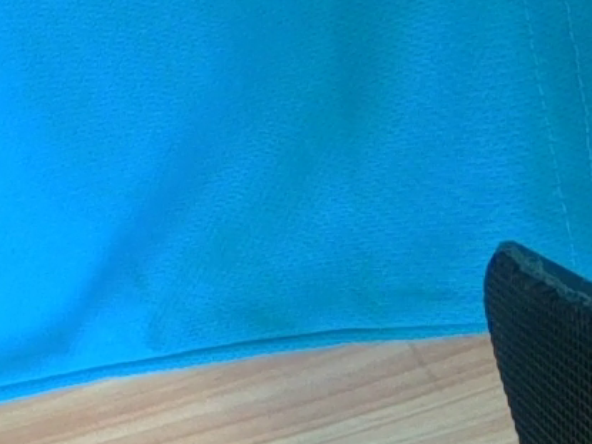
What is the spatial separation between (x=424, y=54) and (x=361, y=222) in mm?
42

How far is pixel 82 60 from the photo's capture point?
0.211 meters

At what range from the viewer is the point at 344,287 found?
8.67 inches

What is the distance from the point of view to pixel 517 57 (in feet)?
0.613

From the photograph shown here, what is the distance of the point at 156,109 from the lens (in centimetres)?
21.2

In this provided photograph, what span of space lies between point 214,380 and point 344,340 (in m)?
0.043

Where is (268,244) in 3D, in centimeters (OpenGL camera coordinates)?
(-0.7, -0.5, -22.0)

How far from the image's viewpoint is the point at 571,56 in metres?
0.185

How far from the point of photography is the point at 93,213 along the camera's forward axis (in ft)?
0.751

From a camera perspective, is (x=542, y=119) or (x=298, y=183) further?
(x=298, y=183)

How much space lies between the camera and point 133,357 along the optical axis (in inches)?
9.61

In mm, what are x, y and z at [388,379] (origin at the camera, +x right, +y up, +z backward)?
(22, -38, -234)

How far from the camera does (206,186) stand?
0.716 feet

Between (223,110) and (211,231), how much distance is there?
1.23 inches

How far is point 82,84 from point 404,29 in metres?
0.077

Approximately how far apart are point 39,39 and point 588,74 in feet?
0.400

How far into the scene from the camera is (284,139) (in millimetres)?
208

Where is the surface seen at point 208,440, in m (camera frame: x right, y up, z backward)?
(-0.024, -0.059, -0.257)

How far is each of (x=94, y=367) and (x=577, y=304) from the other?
16.3cm
